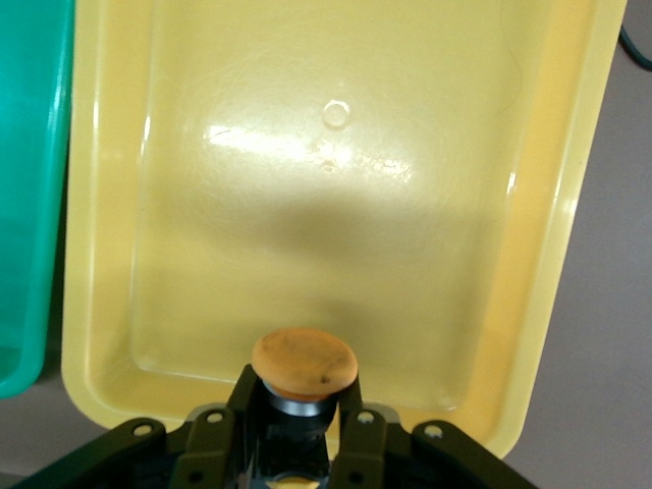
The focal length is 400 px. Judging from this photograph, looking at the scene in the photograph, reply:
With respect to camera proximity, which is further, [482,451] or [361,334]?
[361,334]

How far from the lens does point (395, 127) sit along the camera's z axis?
225 mm

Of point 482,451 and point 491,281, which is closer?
point 482,451

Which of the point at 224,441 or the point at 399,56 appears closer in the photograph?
the point at 224,441

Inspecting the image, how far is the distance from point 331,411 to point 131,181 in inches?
6.77

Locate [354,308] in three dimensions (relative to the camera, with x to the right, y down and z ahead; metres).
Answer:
(0.016, 0.038, 0.242)

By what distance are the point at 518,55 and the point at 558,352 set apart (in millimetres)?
181

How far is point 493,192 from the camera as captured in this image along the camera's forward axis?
231mm

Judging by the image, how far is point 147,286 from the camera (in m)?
0.240

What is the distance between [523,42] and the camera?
0.715ft

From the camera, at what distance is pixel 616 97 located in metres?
0.224

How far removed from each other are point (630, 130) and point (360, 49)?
16.4cm

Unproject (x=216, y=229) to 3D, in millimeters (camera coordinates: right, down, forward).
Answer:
(-67, -10, 234)

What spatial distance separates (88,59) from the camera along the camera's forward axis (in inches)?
7.61

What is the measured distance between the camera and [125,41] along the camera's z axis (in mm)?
202

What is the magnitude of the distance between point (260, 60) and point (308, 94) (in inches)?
1.27

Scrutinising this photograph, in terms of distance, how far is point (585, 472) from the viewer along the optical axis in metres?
0.261
